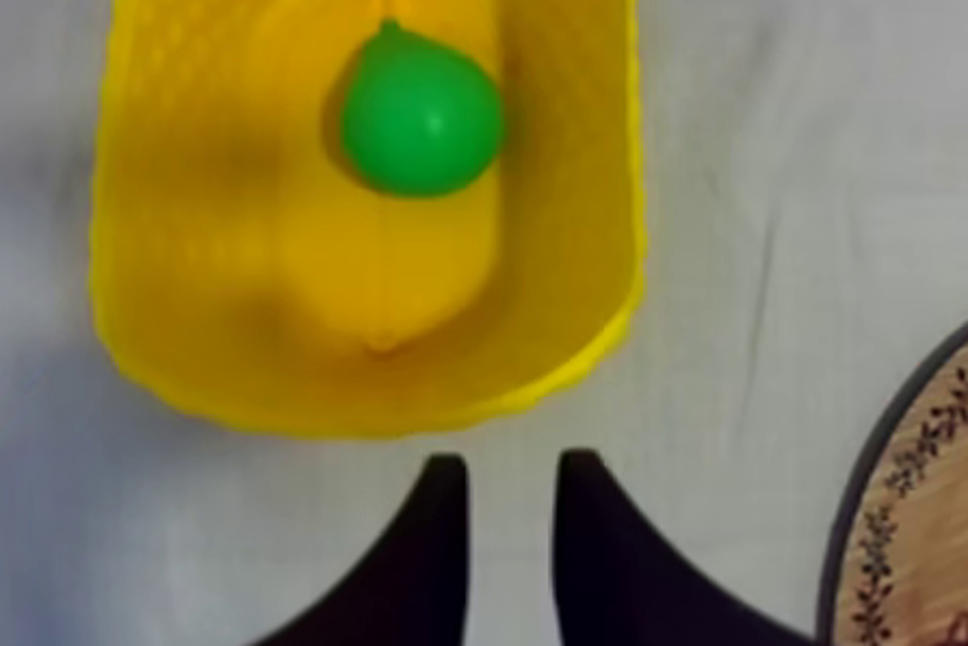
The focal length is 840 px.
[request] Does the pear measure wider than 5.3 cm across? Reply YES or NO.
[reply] YES
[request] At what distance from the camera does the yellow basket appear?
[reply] 33.7 cm from the camera.
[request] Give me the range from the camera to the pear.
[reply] Roughly 32.5 cm.
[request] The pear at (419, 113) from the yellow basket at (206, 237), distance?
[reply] About 10.3 cm.
